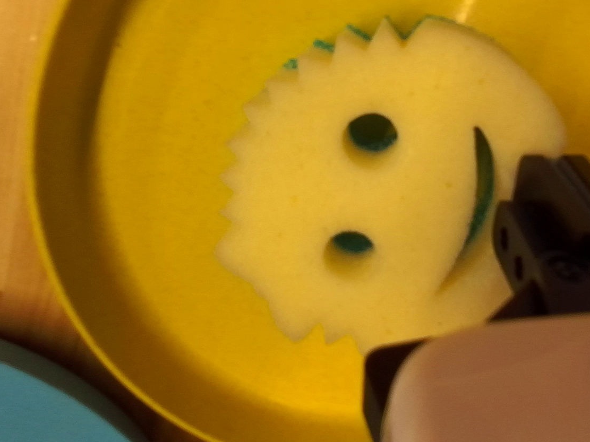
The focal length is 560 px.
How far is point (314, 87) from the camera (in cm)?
15.4
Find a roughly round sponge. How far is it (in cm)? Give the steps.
Location: (398, 121)
Edge pixels: (325, 337), (442, 19)
Apparent size = sqrt((442 - 325)**2 + (337 - 19)**2) = 339 px
Real size ~ 9.8 cm
Depth = focal length * real size / apparent size = 560 * 9.8 / 339 = 16.2 cm
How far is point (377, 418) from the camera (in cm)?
9.1
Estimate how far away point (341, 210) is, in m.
0.163
